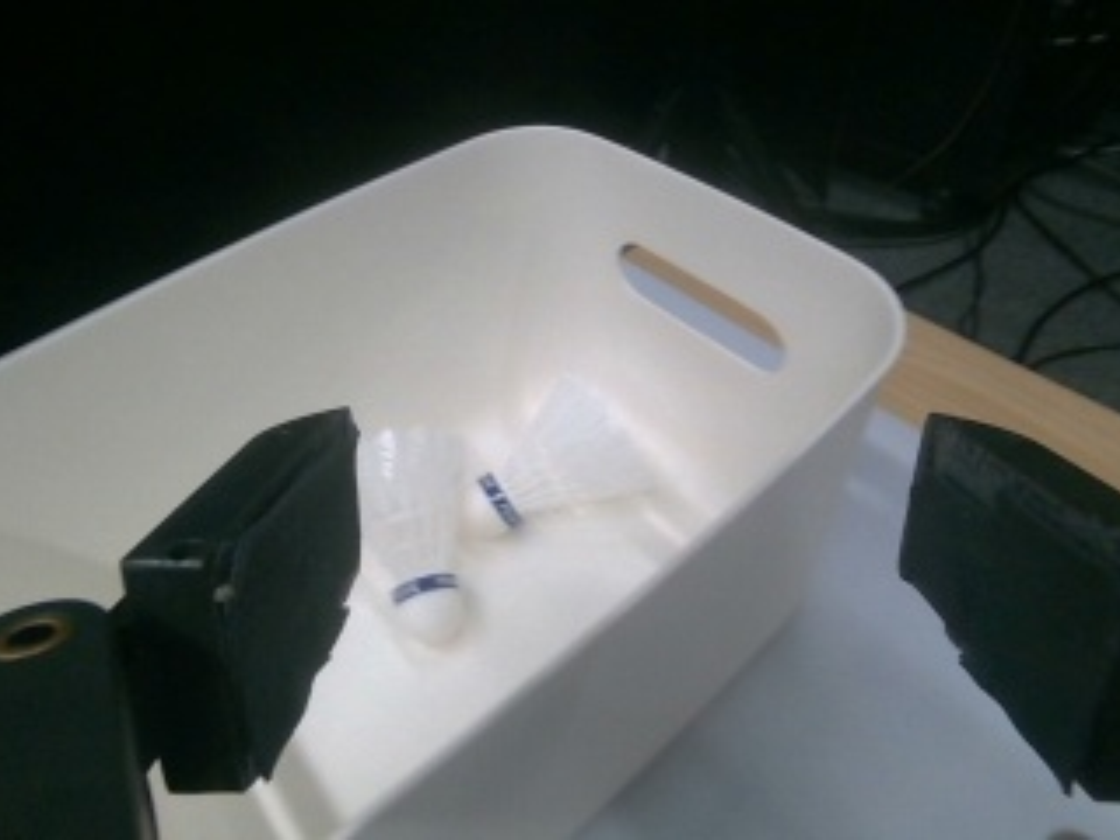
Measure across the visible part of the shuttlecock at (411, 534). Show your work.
Actual size ≈ 8.1 cm
Endpoints: (411, 428), (411, 631)
Size in the image = 631 - 428 = 203 px
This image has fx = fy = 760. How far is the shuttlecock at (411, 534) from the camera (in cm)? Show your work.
Depth = focal length * actual size / size in the image = 760 * 8.1 / 203 = 30.3 cm
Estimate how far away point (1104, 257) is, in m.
1.411
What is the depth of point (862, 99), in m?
1.368
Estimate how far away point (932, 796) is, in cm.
25.8
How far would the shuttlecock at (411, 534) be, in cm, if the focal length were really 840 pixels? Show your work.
Depth = focal length * actual size / size in the image = 840 * 8.1 / 203 = 33.5 cm
